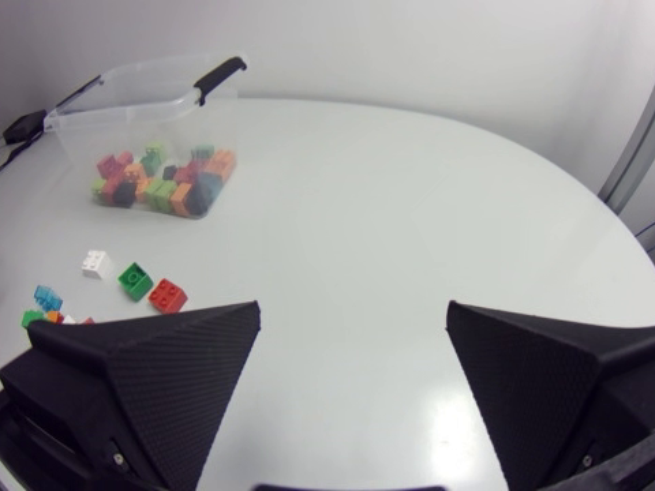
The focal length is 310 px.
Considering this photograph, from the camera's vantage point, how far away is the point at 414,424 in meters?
0.22

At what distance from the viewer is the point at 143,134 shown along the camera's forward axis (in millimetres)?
280

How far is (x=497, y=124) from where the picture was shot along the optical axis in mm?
590

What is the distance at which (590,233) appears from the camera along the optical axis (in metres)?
0.36

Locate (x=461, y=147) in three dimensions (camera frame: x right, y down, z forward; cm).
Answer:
(23.8, -17.4, 49.7)

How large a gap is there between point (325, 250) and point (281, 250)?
4.8 cm

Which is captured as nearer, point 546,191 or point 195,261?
point 195,261

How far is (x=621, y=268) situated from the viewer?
0.32m

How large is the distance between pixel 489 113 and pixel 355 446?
67.3 cm

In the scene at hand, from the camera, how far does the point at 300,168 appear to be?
442mm

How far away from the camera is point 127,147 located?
29.6 centimetres

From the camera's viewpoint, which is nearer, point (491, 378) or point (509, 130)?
point (491, 378)

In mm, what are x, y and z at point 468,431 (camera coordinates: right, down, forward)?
(115, 161, 210)

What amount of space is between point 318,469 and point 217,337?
0.635ft

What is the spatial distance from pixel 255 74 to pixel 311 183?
14.53 inches

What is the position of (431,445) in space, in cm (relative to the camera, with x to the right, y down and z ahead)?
(8.1, 16.6, 20.6)

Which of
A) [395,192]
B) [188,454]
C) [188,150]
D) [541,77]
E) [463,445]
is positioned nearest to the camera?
[188,454]

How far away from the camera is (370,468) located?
19.7 cm

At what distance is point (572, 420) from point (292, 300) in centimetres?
27.7

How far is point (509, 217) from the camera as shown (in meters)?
0.38

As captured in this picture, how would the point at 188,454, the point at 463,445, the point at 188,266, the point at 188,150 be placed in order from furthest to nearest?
1. the point at 188,266
2. the point at 188,150
3. the point at 463,445
4. the point at 188,454

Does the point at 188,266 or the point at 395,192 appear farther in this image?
the point at 395,192

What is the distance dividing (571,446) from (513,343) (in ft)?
0.10
